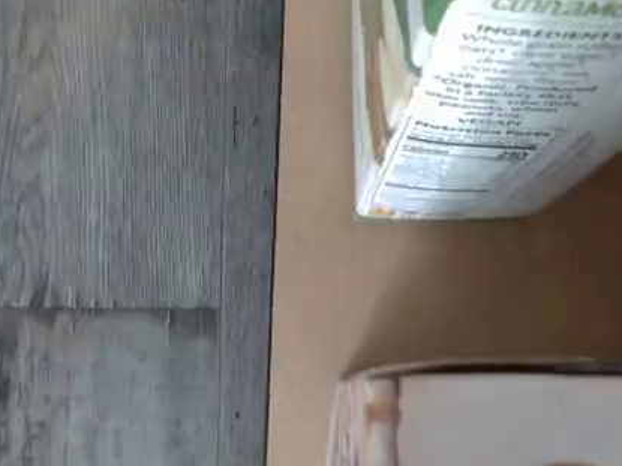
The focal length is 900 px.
**Question:** delta depth the point at (24,436) vs the point at (375,340)?
**Answer:** The gap is 0.072 m.

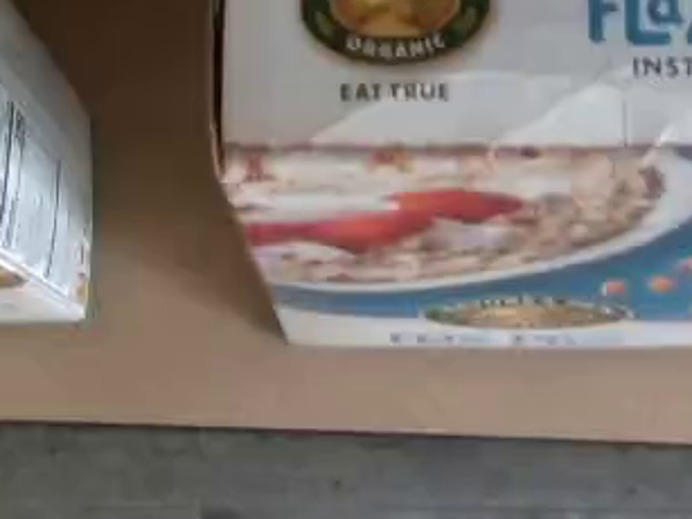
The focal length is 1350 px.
**Question:** delta depth the point at (30,107) vs the point at (271,95)?
**Answer:** The gap is 0.120 m.

